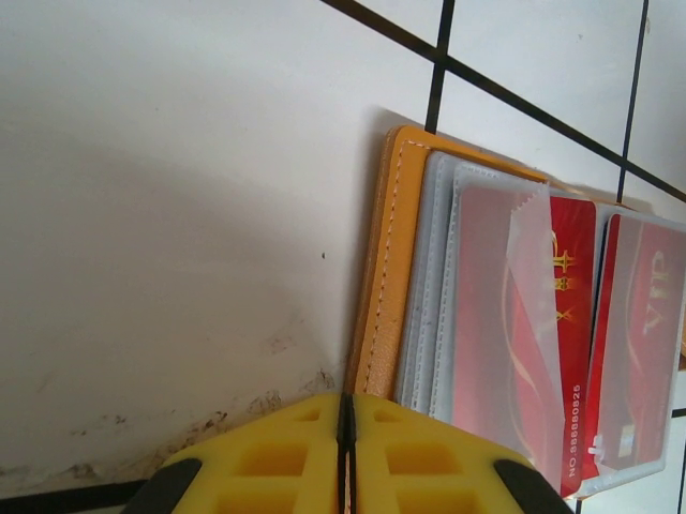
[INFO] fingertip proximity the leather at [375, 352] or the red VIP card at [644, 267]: leather
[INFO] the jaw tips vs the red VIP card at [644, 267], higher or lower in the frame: lower
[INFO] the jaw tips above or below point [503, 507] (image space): above
